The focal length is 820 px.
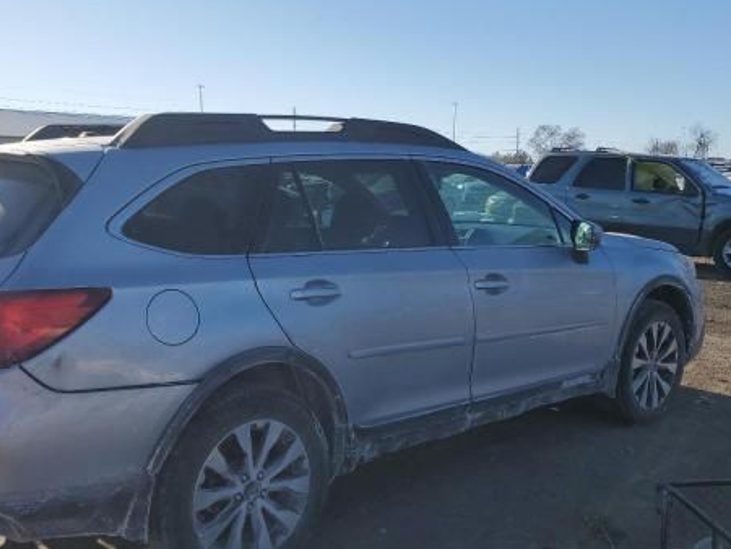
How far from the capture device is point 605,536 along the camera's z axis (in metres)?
3.75

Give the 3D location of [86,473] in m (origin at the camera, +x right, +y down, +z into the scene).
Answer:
(-0.94, 0.67, 2.77)

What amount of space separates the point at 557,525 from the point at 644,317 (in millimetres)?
1749

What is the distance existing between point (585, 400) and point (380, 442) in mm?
2260

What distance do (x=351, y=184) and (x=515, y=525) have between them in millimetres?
1723

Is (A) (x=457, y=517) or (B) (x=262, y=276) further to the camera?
(A) (x=457, y=517)

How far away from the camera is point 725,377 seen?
6.49m

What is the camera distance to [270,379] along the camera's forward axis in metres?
3.28

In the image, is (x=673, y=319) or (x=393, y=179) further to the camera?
(x=673, y=319)

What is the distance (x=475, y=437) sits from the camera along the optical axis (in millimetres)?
4978

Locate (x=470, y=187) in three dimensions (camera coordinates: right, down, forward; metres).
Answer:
(0.55, -0.46, 4.35)

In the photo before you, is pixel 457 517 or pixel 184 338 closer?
pixel 184 338

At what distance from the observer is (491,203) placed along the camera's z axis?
14.6 feet

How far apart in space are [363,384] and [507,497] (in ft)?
3.65

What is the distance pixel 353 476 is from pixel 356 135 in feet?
5.88

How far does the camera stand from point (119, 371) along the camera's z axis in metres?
2.76

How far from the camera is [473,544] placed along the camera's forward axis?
366 centimetres

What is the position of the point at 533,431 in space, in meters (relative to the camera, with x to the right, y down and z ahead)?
(1.01, 0.95, 5.10)

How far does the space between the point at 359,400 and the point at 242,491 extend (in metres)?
0.66

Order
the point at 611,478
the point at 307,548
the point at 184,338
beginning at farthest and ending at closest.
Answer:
the point at 611,478 → the point at 307,548 → the point at 184,338

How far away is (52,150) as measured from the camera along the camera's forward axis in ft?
10.2

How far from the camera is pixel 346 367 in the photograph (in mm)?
3448

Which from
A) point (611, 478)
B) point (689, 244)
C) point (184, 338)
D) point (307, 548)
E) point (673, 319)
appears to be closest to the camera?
point (184, 338)
